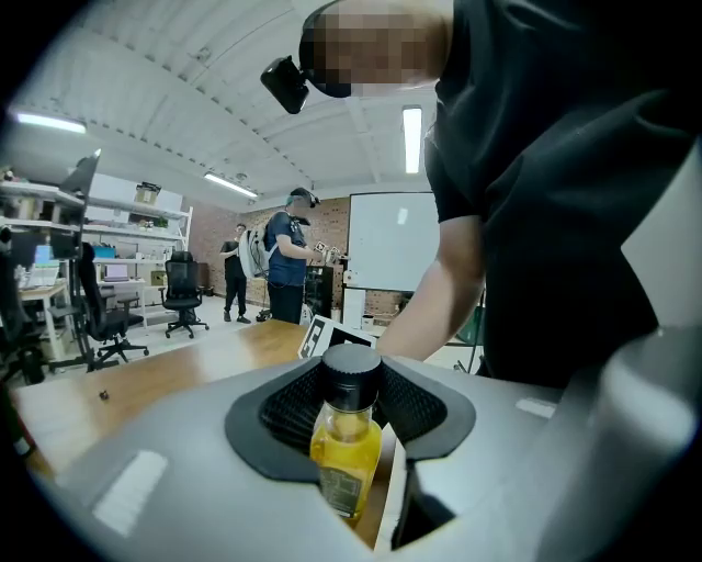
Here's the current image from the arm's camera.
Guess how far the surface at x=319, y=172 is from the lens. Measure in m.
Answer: about 3.043 m
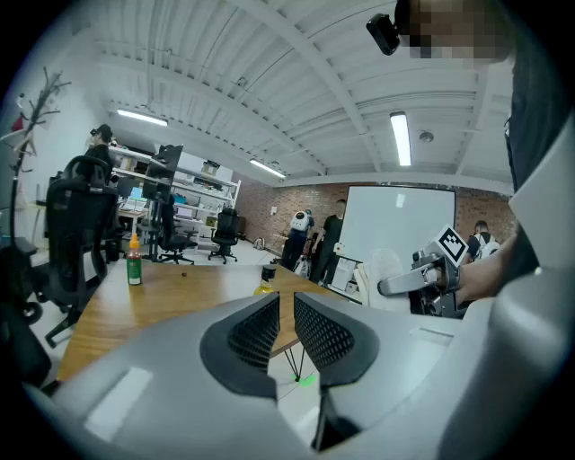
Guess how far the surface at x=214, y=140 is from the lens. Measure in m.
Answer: about 2.919 m
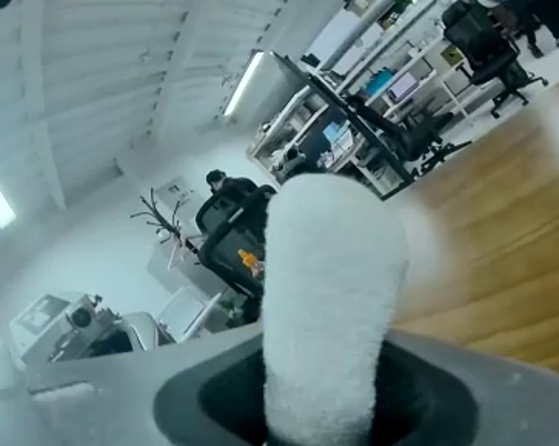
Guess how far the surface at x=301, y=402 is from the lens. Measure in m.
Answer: about 0.080 m
